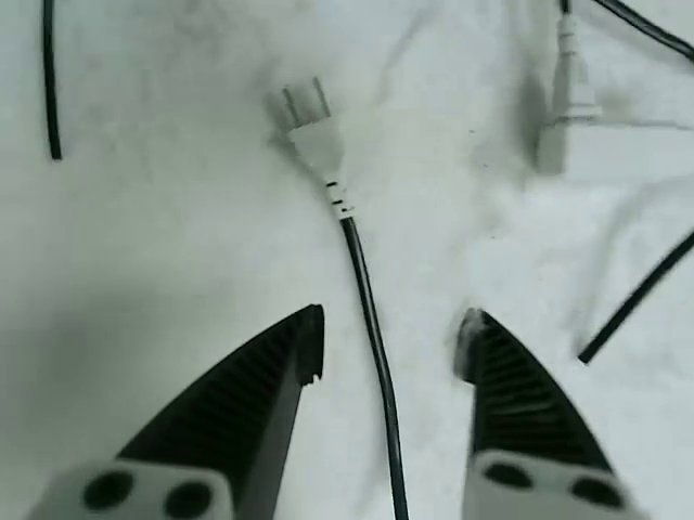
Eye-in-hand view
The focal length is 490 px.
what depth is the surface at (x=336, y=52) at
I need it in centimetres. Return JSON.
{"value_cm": 19.8}
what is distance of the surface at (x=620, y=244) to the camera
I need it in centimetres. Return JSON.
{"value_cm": 20.9}
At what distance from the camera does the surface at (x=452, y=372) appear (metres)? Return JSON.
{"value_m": 0.207}
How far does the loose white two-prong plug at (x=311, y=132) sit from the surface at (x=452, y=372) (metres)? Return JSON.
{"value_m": 0.115}
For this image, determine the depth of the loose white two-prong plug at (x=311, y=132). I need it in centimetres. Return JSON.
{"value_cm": 19.8}
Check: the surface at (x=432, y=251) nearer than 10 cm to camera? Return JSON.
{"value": false}
